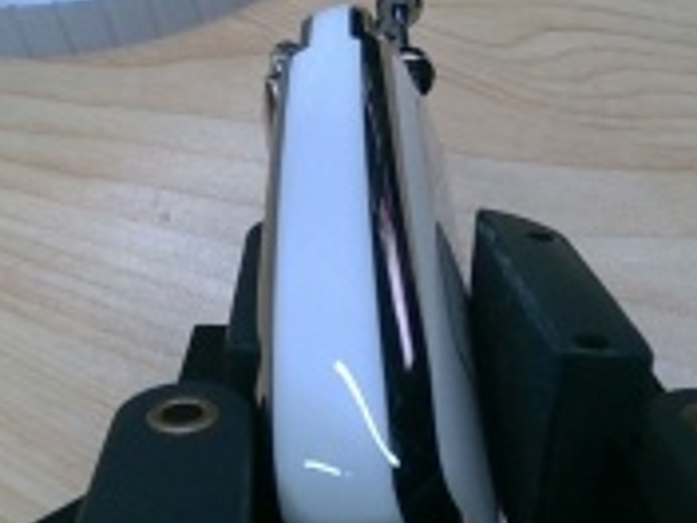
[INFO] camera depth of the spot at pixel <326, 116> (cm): 9.7
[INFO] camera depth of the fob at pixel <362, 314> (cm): 8.0
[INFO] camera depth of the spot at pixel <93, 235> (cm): 17.1
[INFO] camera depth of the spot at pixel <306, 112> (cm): 9.9
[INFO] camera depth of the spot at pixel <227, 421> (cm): 7.3
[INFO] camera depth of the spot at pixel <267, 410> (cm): 7.7
